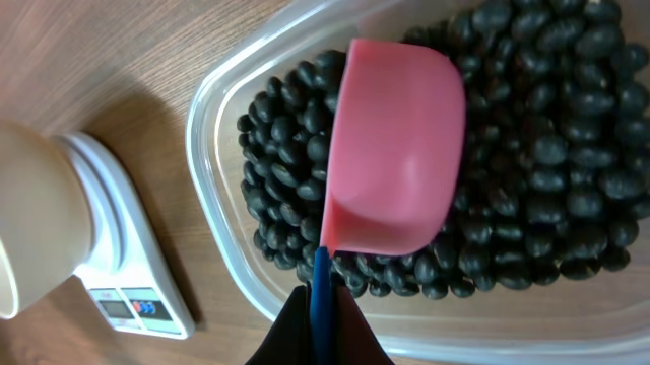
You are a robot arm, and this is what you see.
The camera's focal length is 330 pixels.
Which is farther away in this picture, the point at (512, 283) or the point at (466, 341)?
point at (466, 341)

Which is farther away in this picture, the point at (599, 37) or the point at (297, 168)?
point at (297, 168)

Which is farther away in this picture, the point at (211, 308) or the point at (534, 100)?
point at (211, 308)

